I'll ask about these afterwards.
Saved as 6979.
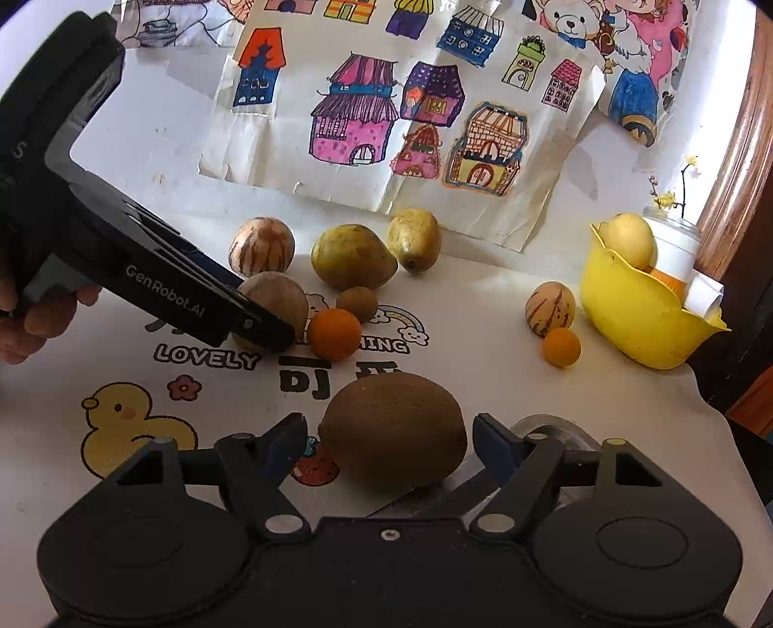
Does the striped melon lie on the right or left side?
right
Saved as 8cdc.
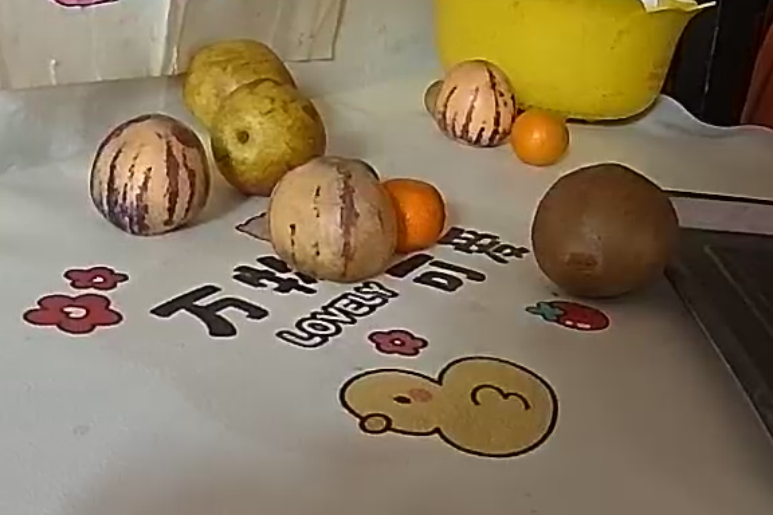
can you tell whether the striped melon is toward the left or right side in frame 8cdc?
left
